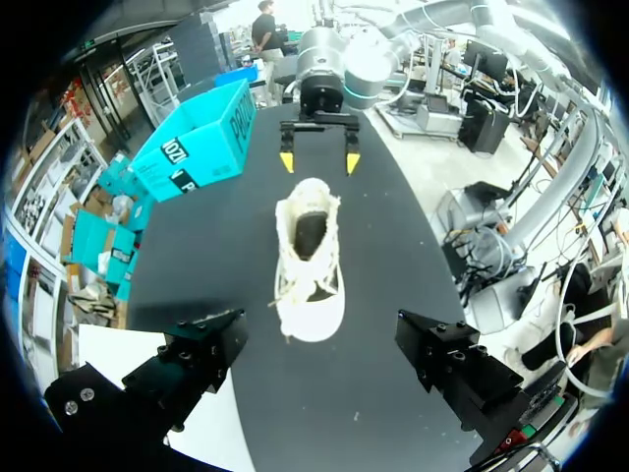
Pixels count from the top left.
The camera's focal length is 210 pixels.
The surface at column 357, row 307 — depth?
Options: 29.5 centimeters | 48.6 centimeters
29.5 centimeters
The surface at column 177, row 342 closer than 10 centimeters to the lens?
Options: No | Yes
Yes
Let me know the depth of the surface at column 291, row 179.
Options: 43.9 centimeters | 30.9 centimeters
43.9 centimeters
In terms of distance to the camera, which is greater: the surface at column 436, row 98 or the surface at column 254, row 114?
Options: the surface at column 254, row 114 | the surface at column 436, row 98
the surface at column 436, row 98
